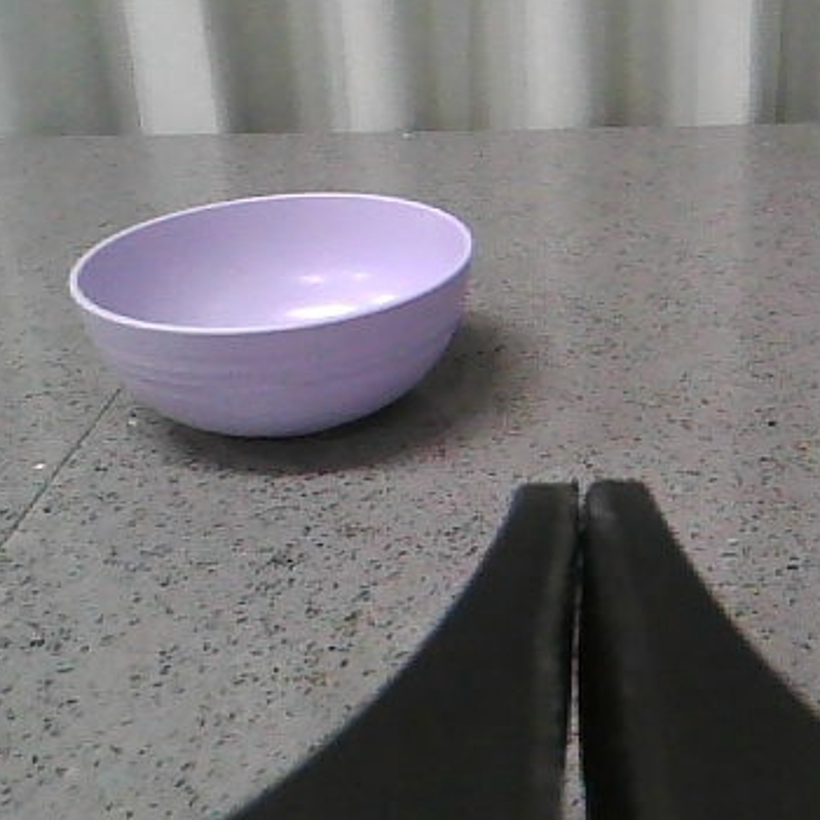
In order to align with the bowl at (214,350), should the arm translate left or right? left
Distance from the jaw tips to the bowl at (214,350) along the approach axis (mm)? 211mm
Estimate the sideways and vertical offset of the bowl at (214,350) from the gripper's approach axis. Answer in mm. left: 106mm, down: 72mm
